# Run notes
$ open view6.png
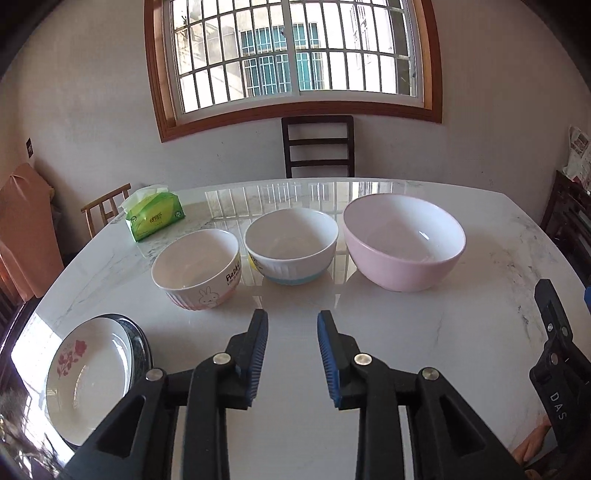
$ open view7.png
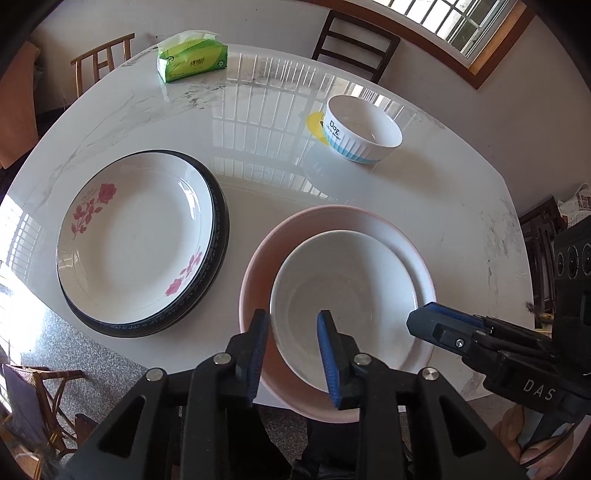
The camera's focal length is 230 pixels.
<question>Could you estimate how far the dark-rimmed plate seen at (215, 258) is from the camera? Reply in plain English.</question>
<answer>The camera sees the dark-rimmed plate seen at (215, 258) at a depth of 178 millimeters.</answer>
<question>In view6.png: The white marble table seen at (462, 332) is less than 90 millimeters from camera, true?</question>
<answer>No.</answer>
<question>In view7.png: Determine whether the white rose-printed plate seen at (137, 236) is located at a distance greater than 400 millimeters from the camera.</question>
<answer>No.</answer>
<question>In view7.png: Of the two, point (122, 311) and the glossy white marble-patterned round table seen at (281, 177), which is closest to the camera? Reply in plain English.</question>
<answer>When point (122, 311) and the glossy white marble-patterned round table seen at (281, 177) are compared by distance to the camera, the closer is point (122, 311).</answer>
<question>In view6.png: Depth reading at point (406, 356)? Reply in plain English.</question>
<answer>Point (406, 356) has a depth from the camera of 189 millimeters.</answer>
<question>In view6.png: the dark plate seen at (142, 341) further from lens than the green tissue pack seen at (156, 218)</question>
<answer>No.</answer>
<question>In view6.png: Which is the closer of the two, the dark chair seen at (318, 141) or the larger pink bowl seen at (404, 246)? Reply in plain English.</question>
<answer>Of the dark chair seen at (318, 141) and the larger pink bowl seen at (404, 246), the camera is closer to the larger pink bowl.</answer>
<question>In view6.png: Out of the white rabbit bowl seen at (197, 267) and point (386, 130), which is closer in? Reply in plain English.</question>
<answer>Measured from the camera, the closer of the white rabbit bowl seen at (197, 267) and point (386, 130) is the white rabbit bowl seen at (197, 267).</answer>
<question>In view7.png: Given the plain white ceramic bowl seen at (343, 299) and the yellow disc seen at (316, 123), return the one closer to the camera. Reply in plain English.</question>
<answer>Looking at the plain white ceramic bowl seen at (343, 299) and the yellow disc seen at (316, 123), what sits nearer the lens is the plain white ceramic bowl.</answer>
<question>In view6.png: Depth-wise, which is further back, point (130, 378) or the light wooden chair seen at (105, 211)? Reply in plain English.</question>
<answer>Of point (130, 378) and the light wooden chair seen at (105, 211), the one with the larger depth is the light wooden chair seen at (105, 211).</answer>
